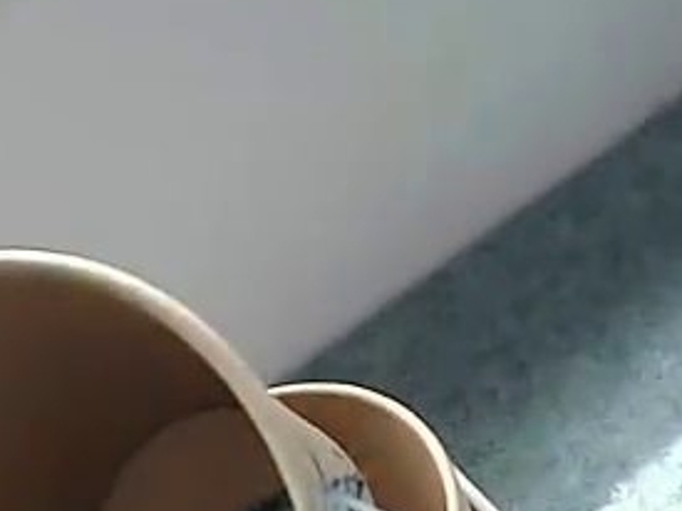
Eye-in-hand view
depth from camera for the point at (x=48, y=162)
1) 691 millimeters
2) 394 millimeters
2

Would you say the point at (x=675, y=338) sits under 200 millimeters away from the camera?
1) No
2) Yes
1

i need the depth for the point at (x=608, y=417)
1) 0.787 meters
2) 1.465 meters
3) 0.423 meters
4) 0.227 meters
3

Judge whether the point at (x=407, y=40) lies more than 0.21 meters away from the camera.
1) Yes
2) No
1

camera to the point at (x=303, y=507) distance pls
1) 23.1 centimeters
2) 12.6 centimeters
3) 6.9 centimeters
2

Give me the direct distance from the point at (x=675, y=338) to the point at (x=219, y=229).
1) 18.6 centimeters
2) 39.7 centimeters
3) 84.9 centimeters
1

